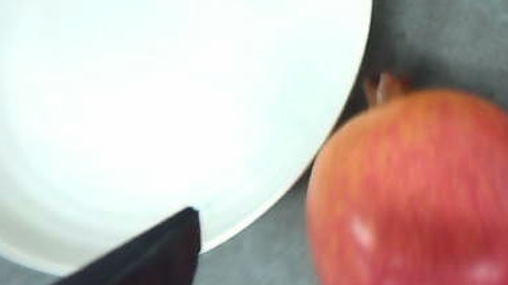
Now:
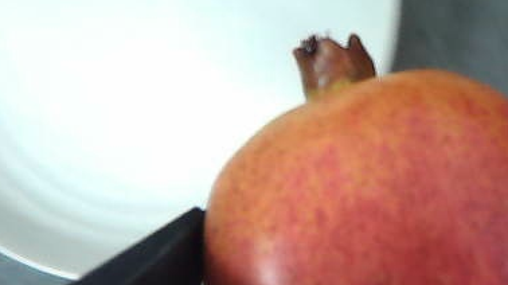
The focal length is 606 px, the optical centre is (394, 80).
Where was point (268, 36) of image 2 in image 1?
[268, 46]
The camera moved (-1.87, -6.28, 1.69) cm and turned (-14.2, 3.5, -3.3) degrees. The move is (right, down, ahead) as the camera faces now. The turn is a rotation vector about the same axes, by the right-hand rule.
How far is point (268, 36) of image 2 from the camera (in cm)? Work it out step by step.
In image 1: (268, 46)
Lens distortion: small
Corrected for the turn = (268, 46) rotated by (14.2, -3.5, 3.3) degrees = (228, -121)
Shift in y = -121 − 36 = -157 px
Pixels from centre = -121 − 80 = -201 px
Depth = (focal length × move down − pixels from centre × move ahead) ÷ shift = (606 × (-6.28) − (-201) × 1.69) ÷ (-157) = (-3805.68 − (-339.69)) ÷ (-157) = -3465.99 ÷ (-157) = 22.1 cm
